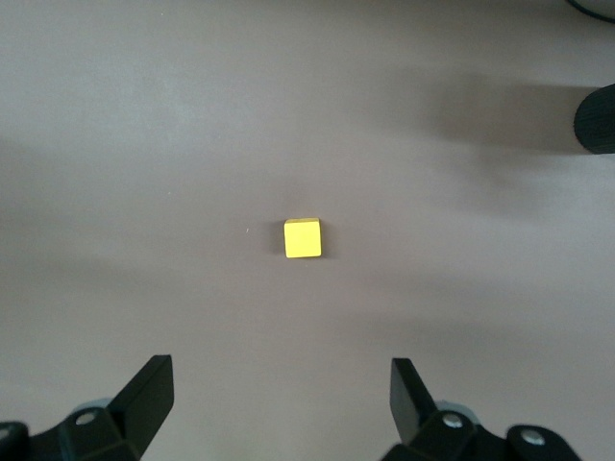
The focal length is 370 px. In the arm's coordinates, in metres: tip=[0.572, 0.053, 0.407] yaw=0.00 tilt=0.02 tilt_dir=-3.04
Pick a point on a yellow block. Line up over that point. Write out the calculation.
Yellow block: pixel (302, 232)
Where the gripper would land: (305, 244)
Gap right in the picture ≈ -0.003 m
Gap up in the picture ≈ 0.017 m
Picture right, in the arm's axes = (cos(yaw), sin(yaw)) = (cos(0.00), sin(0.00)) = (1.000, 0.000)
Picture up, in the arm's axes = (-sin(yaw), cos(yaw)) = (0.000, 1.000)
Move = gap right × picture right + gap up × picture up = -0.003 × (1.000, 0.000) + 0.017 × (0.000, 1.000) = (-0.003, 0.017) m
Goal = tip + move = (0.572, 0.053) + (-0.003, 0.017) = (0.569, 0.070) m
Length of the move = √((-0.003)² + 0.017²) = 0.017 m
Lined up before moving (within 0.02 m)? 0.017 < 0.02, so yes
